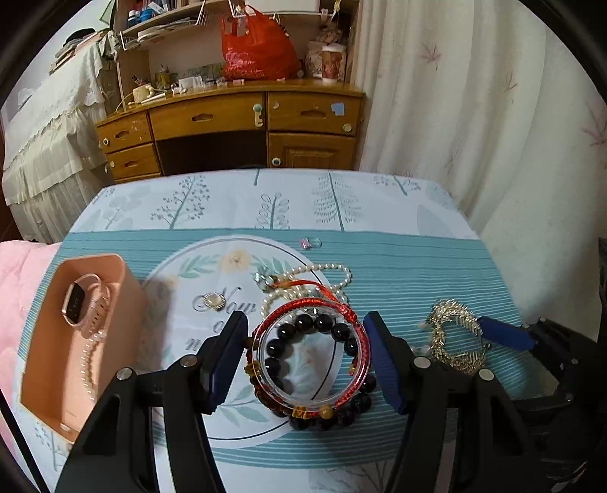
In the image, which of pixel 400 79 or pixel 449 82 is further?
pixel 400 79

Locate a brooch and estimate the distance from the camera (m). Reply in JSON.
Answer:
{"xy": [213, 302], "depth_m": 0.195}

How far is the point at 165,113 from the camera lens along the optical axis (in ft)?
2.189

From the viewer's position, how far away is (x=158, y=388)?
2.41 inches

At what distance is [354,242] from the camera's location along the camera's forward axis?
251 mm

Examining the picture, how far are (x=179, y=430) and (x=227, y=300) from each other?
16.0cm

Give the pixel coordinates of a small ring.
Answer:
(310,243)

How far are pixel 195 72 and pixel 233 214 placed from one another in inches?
51.30

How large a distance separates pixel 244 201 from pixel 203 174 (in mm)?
114

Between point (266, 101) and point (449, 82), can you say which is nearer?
point (449, 82)

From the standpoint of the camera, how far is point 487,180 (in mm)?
279

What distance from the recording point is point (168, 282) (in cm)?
20.6

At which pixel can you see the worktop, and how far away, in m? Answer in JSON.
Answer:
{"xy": [417, 273], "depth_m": 0.226}

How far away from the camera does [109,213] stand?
0.276 meters

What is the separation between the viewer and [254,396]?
0.478 feet

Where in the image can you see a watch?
(82, 303)

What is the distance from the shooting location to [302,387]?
0.153 metres

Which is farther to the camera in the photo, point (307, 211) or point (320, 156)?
point (320, 156)

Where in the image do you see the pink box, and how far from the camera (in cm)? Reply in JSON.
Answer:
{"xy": [125, 303], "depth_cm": 15.1}

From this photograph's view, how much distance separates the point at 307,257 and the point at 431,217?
19.3cm

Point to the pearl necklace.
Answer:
[323,273]

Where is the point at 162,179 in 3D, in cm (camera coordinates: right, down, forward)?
(-24.2, -13.5, 33.5)

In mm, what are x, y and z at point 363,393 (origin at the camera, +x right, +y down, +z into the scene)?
(44, 98, 144)
